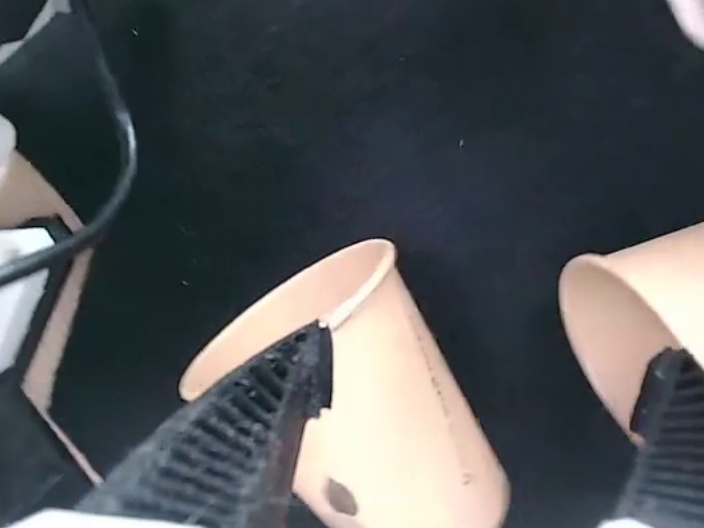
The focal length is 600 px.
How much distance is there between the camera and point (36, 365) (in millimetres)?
219

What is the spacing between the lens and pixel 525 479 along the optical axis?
0.221 meters

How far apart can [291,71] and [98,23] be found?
0.065m

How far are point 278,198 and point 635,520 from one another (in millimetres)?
156

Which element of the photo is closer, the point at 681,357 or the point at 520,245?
the point at 681,357

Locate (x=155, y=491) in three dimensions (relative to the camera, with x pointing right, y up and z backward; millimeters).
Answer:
(-28, -32, -87)

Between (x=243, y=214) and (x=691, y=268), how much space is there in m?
0.138

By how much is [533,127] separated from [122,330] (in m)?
0.160

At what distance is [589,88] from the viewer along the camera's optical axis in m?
0.205

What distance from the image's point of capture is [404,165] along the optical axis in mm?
208

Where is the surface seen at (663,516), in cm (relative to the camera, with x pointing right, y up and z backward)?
(4.1, -3.3, -7.9)

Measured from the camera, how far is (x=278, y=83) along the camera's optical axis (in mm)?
205

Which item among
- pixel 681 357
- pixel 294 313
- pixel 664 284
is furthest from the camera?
pixel 294 313

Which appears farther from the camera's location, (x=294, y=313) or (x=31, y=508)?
(x=31, y=508)

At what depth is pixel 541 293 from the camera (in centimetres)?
21.4

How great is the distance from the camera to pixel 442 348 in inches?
8.49

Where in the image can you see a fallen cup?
(374,441)

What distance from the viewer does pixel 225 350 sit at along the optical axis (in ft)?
0.612
